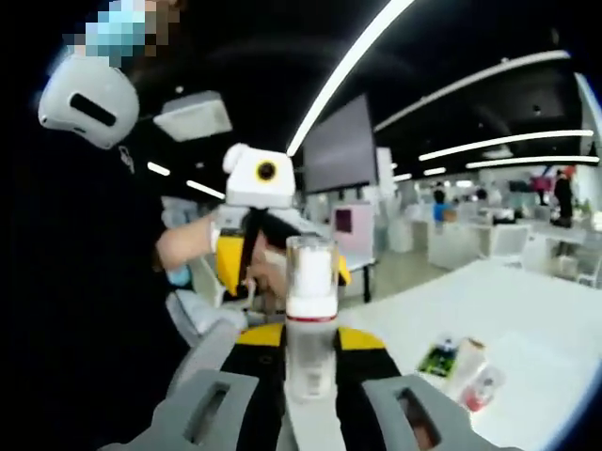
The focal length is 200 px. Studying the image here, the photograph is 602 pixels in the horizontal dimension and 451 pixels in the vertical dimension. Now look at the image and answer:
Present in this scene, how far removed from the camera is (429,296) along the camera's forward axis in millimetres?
659

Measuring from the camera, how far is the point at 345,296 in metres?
2.27

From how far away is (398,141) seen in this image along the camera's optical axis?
4187mm

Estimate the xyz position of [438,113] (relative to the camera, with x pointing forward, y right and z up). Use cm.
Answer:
(265.3, 234.4, 228.2)

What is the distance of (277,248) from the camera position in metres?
0.25

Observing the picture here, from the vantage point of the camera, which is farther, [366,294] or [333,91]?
[333,91]

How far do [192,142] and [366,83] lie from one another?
3215 millimetres

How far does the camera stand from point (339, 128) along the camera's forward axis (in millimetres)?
762

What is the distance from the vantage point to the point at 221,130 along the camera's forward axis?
7.999 feet

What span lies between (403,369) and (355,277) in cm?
200.7

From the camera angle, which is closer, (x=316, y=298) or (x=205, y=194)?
(x=316, y=298)

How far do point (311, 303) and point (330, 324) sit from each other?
18 mm

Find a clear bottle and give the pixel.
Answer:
(311,314)

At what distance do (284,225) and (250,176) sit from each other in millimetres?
70

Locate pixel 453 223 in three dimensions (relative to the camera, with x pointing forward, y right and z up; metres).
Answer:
(2.240, 1.924, 0.169)

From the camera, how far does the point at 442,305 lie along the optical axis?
1.854 ft

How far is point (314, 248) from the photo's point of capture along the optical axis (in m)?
0.10

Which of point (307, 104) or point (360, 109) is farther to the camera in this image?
point (307, 104)
